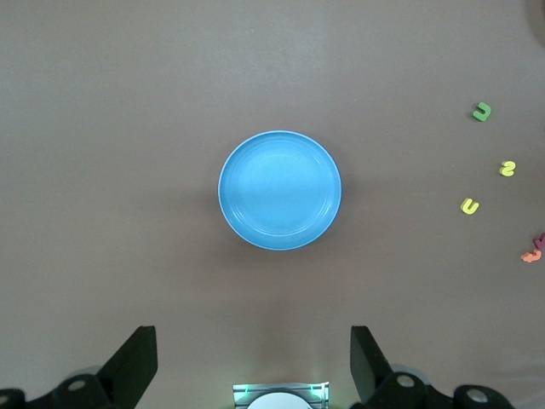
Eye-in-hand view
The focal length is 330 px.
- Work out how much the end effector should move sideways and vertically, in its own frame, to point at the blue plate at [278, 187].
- 16 mm right / 63 mm up
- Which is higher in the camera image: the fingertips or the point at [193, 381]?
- the fingertips
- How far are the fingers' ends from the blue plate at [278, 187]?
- about 394 mm
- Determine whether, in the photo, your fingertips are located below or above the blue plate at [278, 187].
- below
